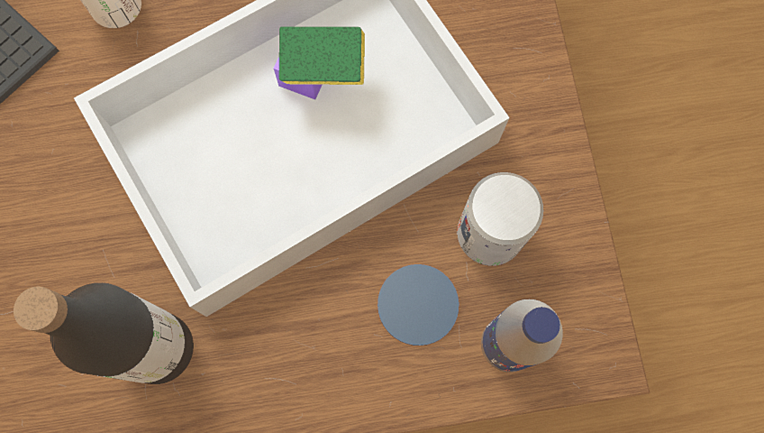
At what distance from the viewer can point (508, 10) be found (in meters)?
0.917

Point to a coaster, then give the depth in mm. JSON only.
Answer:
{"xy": [418, 305], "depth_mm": 821}

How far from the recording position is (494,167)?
0.866 meters

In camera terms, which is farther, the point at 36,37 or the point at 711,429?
the point at 711,429

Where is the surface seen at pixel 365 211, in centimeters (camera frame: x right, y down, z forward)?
(-1.8, -0.5, 80.6)

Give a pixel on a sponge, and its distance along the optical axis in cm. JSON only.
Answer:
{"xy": [322, 55], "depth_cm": 80.0}

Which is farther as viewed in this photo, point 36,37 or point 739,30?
point 739,30

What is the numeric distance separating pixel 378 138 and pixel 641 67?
1111mm

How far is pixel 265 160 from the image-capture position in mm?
863

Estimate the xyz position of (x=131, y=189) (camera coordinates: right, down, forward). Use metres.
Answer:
(-0.257, -0.027, 0.778)

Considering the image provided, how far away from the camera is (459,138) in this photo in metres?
0.795

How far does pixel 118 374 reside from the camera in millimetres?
655

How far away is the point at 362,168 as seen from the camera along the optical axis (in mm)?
861

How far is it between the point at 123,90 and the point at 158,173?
9.8cm

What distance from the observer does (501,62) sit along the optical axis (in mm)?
900

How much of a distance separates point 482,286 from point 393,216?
125 mm

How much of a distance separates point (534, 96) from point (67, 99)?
545 millimetres

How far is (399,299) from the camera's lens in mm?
822
